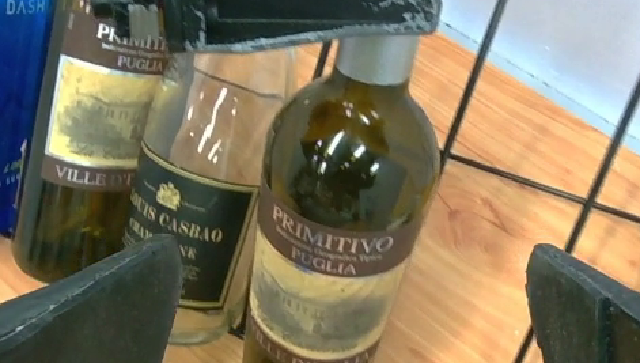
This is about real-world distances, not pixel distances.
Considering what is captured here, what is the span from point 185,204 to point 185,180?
0.013 meters

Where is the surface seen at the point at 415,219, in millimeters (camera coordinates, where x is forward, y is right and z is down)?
(239, 40, 16)

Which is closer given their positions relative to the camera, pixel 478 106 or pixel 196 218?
pixel 196 218

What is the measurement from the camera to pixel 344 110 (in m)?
0.219

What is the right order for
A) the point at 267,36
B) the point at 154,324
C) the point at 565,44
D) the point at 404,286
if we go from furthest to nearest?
1. the point at 565,44
2. the point at 404,286
3. the point at 267,36
4. the point at 154,324

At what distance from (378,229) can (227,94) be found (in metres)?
0.131

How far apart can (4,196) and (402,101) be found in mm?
309

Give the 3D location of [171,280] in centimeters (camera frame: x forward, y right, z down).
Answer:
(14.8, -3.6, 2.5)

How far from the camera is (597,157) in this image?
1.571 ft

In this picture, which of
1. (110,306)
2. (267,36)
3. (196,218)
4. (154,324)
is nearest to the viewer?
(110,306)

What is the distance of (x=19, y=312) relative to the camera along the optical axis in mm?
98

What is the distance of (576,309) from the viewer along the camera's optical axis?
0.349ft

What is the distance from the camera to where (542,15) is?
19.41 inches

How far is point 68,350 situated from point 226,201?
0.733 ft

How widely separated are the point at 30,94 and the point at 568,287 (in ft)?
1.207

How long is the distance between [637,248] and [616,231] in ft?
0.066

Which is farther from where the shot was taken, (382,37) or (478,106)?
(478,106)

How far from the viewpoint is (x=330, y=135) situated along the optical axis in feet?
0.722

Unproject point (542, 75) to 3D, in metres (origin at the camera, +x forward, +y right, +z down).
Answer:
(0.536, 0.212, -0.101)

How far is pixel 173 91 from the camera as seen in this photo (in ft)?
1.062

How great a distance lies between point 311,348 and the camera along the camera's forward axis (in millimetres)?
271

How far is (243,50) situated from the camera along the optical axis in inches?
6.62

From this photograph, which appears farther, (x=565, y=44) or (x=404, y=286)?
(x=565, y=44)
